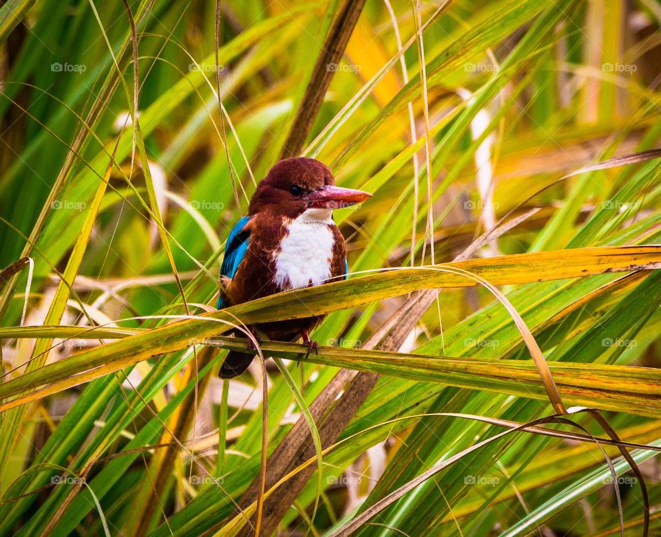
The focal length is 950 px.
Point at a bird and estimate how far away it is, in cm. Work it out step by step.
Location: (286, 247)
Edges: (236, 375), (319, 161)
Span in pixels = √((319 - 236)² + (375 - 161)²) = 230 px
Physical span ≈ 19.3 cm
Depth = focal length × physical span / span in pixels = 950 × 19.3 / 230 = 79.7 cm
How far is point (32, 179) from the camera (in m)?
0.907
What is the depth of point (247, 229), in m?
0.804
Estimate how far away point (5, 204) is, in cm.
91.1
